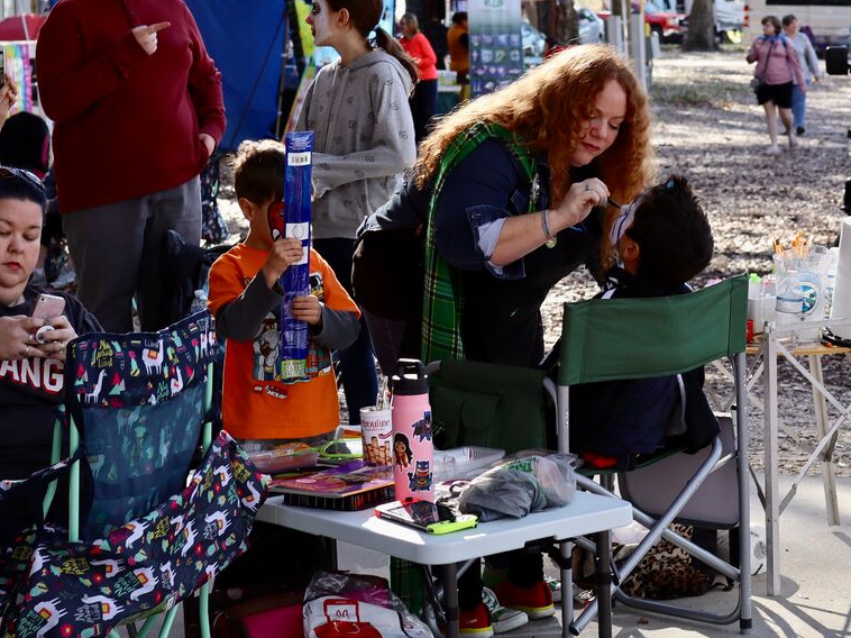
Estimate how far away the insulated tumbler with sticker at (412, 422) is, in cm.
317.0
